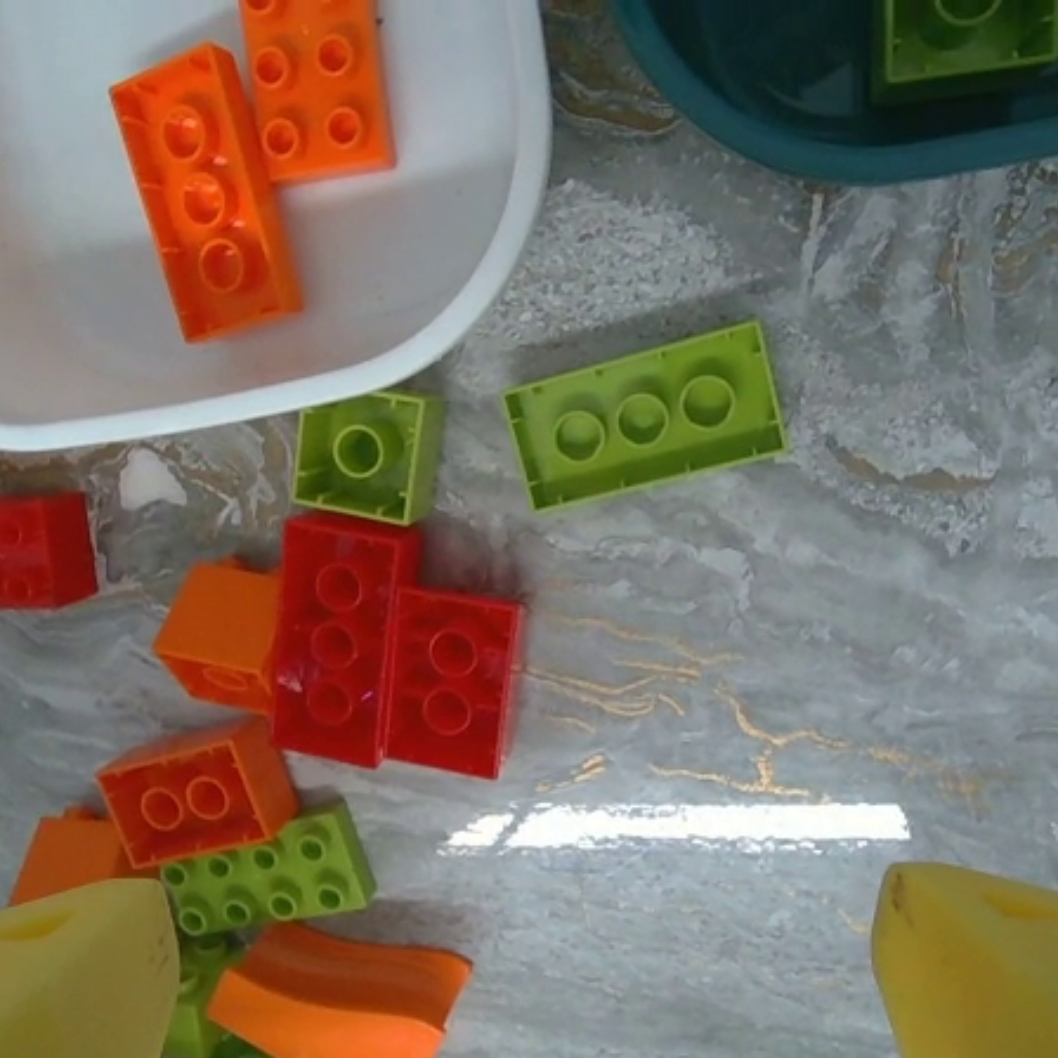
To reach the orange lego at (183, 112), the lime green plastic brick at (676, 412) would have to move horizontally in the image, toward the left.
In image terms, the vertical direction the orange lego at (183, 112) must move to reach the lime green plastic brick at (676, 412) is down.
